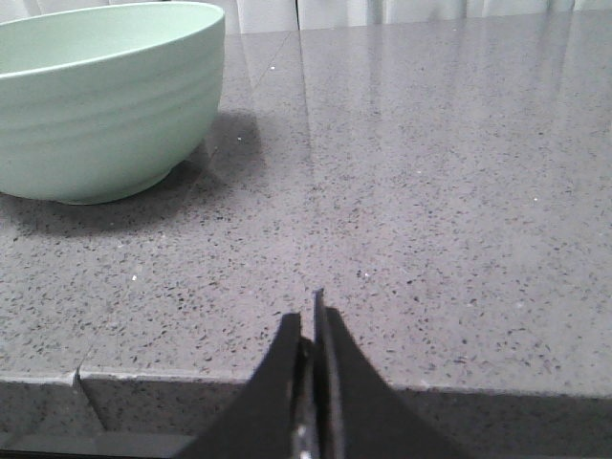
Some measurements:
<question>From this vantage point, how far off is the bowl located at <106, 106> in centimeters?</question>
<answer>22.9 centimeters or so.</answer>
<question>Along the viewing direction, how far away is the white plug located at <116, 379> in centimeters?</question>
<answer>I can't tell, because I don't see any white plug.</answer>
